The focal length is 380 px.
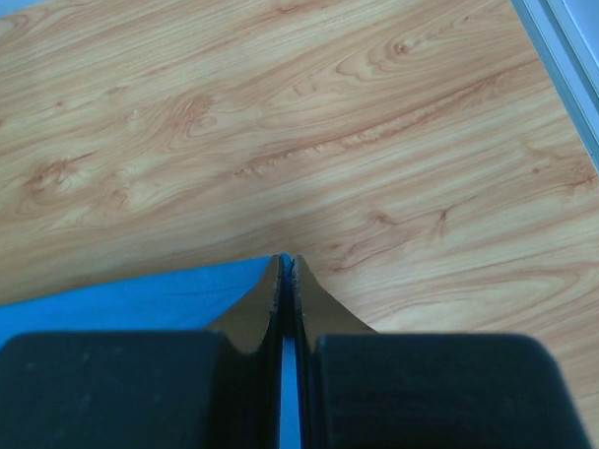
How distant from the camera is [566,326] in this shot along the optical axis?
0.768ft

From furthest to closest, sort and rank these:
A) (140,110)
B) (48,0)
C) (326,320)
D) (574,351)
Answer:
(48,0), (140,110), (574,351), (326,320)

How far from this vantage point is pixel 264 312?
92 mm

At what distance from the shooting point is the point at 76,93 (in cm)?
28.8

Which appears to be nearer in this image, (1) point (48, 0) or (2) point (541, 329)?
(2) point (541, 329)

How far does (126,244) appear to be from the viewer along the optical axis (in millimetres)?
266

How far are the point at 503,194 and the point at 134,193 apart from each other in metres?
0.253

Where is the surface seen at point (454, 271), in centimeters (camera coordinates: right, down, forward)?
(9.9, 3.0, 24.5)

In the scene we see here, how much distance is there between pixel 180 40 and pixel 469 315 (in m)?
0.283

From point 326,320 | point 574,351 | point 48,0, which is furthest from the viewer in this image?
point 48,0

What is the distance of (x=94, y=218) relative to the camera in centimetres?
27.1

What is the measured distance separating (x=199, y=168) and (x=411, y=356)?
256mm

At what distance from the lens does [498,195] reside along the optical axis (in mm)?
249

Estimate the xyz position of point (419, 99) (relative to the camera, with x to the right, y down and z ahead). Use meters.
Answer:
(0.083, -0.086, 0.263)

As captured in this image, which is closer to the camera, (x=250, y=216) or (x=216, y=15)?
(x=250, y=216)

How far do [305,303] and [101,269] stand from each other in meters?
0.219

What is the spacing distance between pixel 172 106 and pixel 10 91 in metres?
0.138

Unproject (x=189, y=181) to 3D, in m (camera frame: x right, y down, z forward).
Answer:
(-0.078, -0.030, 0.269)

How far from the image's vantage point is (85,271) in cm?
26.6

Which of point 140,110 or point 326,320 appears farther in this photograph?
point 140,110

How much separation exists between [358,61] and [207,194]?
14.3cm

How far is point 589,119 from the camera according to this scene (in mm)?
268

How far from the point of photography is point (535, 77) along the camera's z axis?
258 millimetres
